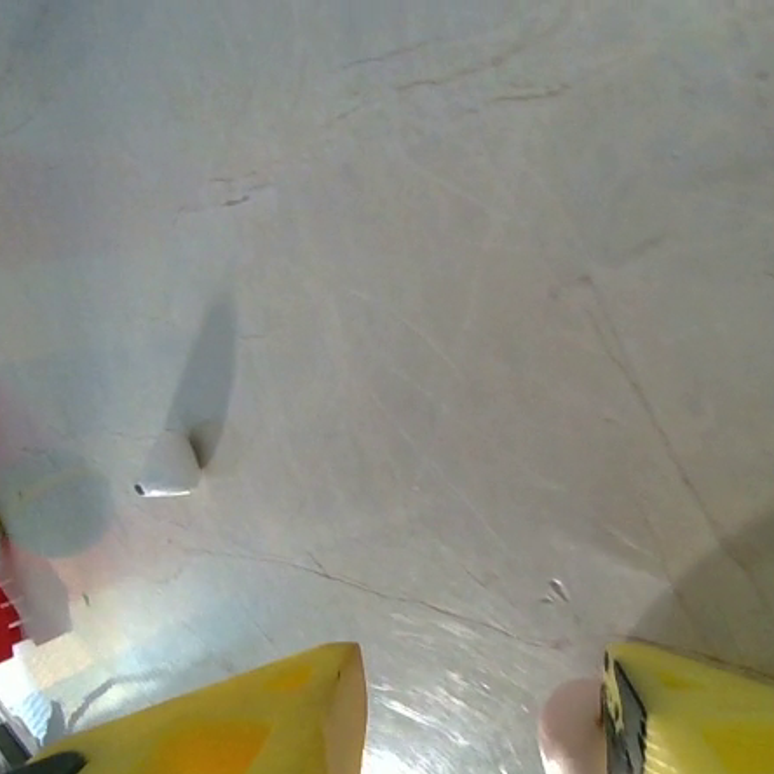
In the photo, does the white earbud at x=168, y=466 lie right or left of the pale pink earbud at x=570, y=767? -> Left
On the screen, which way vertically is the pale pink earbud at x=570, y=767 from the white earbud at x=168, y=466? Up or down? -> Down
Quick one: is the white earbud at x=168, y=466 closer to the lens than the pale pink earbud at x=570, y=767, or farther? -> Farther
